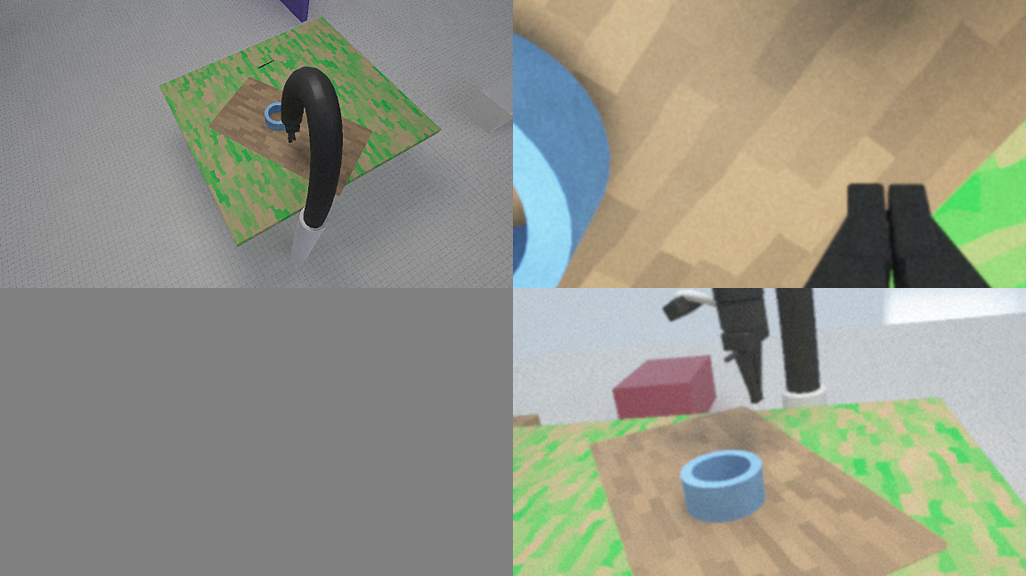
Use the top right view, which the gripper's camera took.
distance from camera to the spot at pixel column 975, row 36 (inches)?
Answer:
That's 8.6 in.
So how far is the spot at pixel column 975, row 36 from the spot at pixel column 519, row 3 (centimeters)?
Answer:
It's about 16.3 cm.
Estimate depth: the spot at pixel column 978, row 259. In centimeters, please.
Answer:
Roughly 26.5 cm.
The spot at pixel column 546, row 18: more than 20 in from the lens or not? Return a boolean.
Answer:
False
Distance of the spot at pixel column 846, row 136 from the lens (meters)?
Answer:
0.240 m, roughly.
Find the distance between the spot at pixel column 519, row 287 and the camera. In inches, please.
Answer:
8.5 in.
